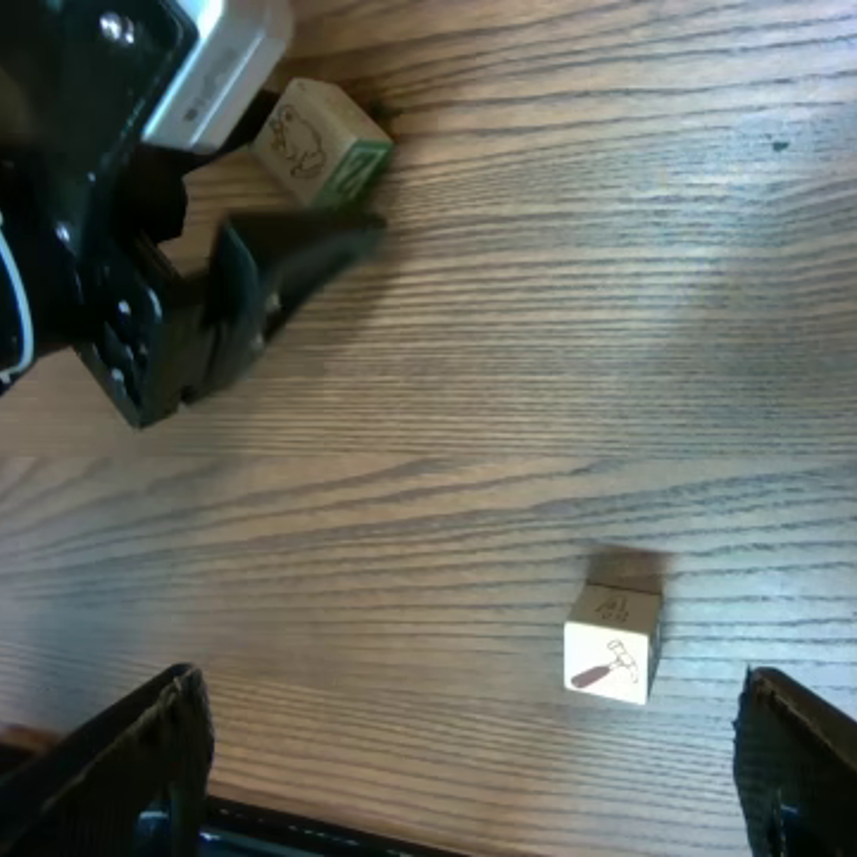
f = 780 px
What's the sideways correction so the jaws line up with the hammer block at pixel (x=610, y=658)? (in m)
Right: 0.049 metres.
Determine if the hammer-marked block at pixel (x=320, y=144) is positioned left of the end effector. Yes or no?
Yes.
What's the forward offset of the hammer-marked block at pixel (x=320, y=144) from the fingertips along the tool axis? (in m)
0.199 metres.
